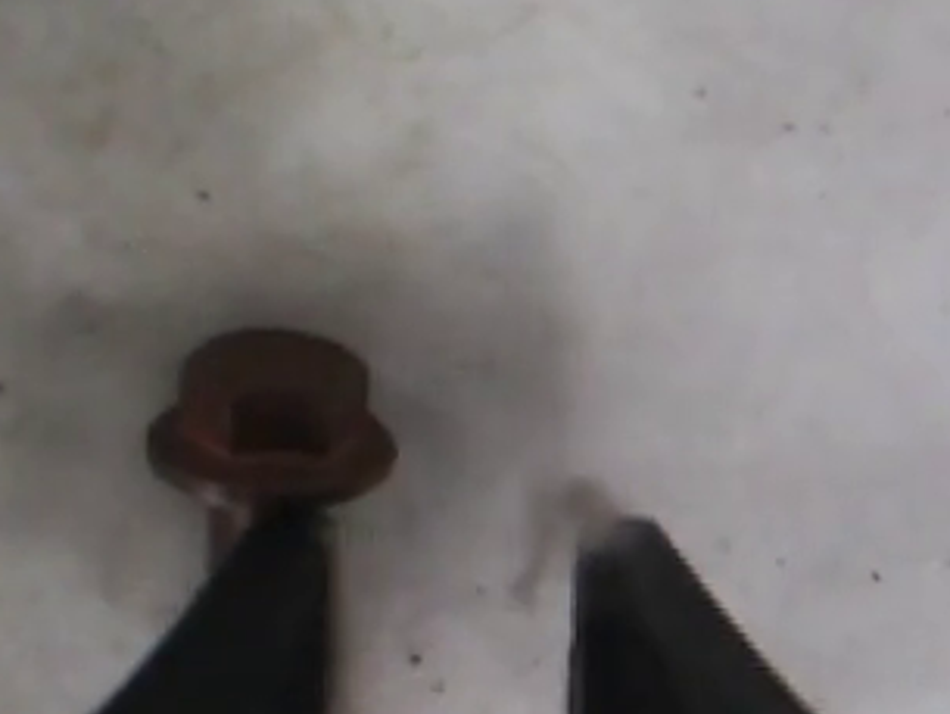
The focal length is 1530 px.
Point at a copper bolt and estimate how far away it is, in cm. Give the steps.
Location: (275, 419)
Endpoints: (147, 454), (369, 394)
Size in pixels = √((369 - 147)² + (454 - 394)²) = 230 px
Actual size ≈ 1.9 cm
Distance from the camera = focal length × actual size / size in pixels = 1530 × 1.9 / 230 = 12.6 cm
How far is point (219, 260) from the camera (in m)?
0.13
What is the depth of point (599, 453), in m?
0.14
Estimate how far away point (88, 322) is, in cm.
13.3
